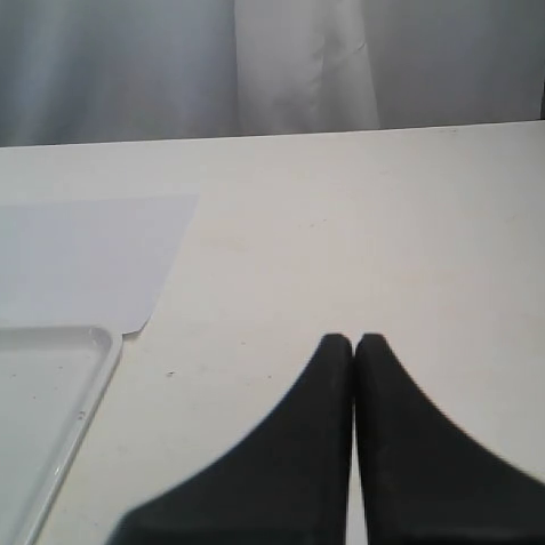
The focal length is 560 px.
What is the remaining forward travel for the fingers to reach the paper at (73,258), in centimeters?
I'd say 35.0 centimeters.
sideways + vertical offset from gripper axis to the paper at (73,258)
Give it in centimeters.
Shift 22.7 centimeters to the left and 10.0 centimeters down.
